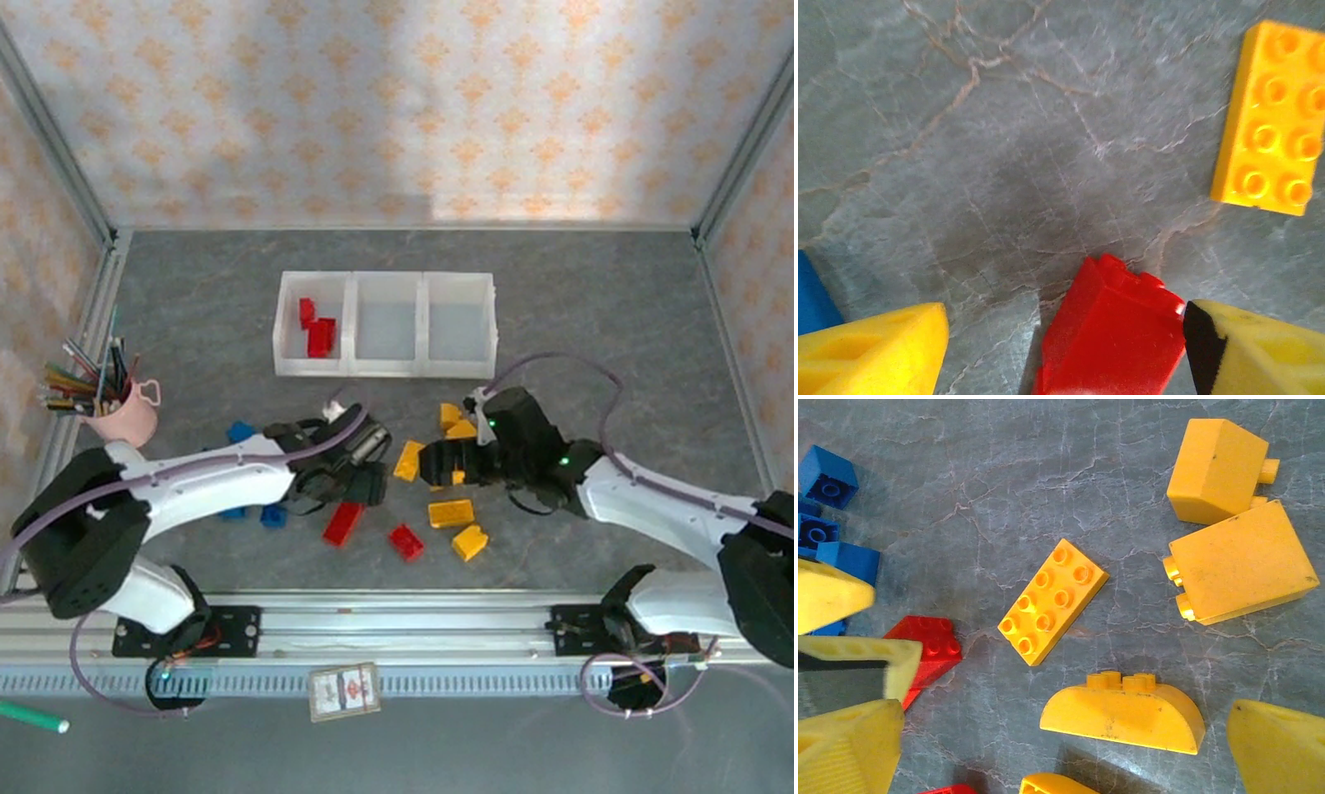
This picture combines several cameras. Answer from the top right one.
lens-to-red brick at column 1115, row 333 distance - 95 mm
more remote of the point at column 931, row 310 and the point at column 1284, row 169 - the point at column 1284, row 169
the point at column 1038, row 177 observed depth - 119 mm
